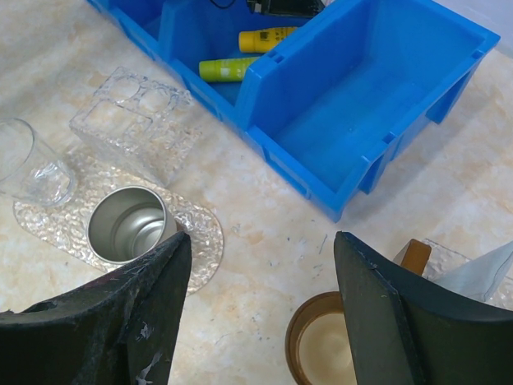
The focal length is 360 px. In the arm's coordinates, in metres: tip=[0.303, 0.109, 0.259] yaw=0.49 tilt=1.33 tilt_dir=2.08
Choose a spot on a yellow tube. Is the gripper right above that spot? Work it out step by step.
Yellow tube: pixel (257, 41)
Spot straight below the gripper: (283, 316)
Offset right in the image: about -0.032 m
Offset up in the image: about 0.357 m
Image right, in the arm's axes = (cos(yaw), sin(yaw)) = (cos(0.49), sin(0.49)) = (0.882, 0.471)
Image up, in the arm's axes = (-sin(yaw), cos(yaw)) = (-0.471, 0.882)
Move = offset right * image right + offset up * image up = -0.032 * (0.882, 0.471) + 0.357 * (-0.471, 0.882) = (-0.196, 0.300) m
Target = tip + move = (0.303, 0.109) + (-0.196, 0.300) = (0.107, 0.409) m
Length of the move = sqrt((-0.196)^2 + 0.300^2) = 0.358 m
Lined up (within 0.02 m)? 0.358 >= 0.02, so no
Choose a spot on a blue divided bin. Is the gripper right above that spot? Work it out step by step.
Blue divided bin: pixel (338, 97)
Spot straight below the gripper: (283, 316)
Offset right in the image: about 0.076 m
Offset up in the image: about 0.274 m
Image right, in the arm's axes = (cos(yaw), sin(yaw)) = (cos(0.49), sin(0.49)) = (0.882, 0.471)
Image up, in the arm's axes = (-sin(yaw), cos(yaw)) = (-0.471, 0.882)
Move = offset right * image right + offset up * image up = 0.076 * (0.882, 0.471) + 0.274 * (-0.471, 0.882) = (-0.062, 0.277) m
Target = tip + move = (0.303, 0.109) + (-0.062, 0.277) = (0.241, 0.386) m
Length of the move = sqrt((-0.062)^2 + 0.277^2) = 0.284 m
Lined up (within 0.02 m)? 0.284 >= 0.02, so no
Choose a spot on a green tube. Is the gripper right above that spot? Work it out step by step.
Green tube: pixel (224, 70)
Spot straight below the gripper: (283, 316)
Offset right in the image: about -0.076 m
Offset up in the image: about 0.309 m
Image right, in the arm's axes = (cos(yaw), sin(yaw)) = (cos(0.49), sin(0.49)) = (0.882, 0.471)
Image up, in the arm's axes = (-sin(yaw), cos(yaw)) = (-0.471, 0.882)
Move = offset right * image right + offset up * image up = -0.076 * (0.882, 0.471) + 0.309 * (-0.471, 0.882) = (-0.213, 0.237) m
Target = tip + move = (0.303, 0.109) + (-0.213, 0.237) = (0.090, 0.346) m
Length of the move = sqrt((-0.213)^2 + 0.237^2) = 0.319 m
Lined up (within 0.02 m)? 0.319 >= 0.02, so no
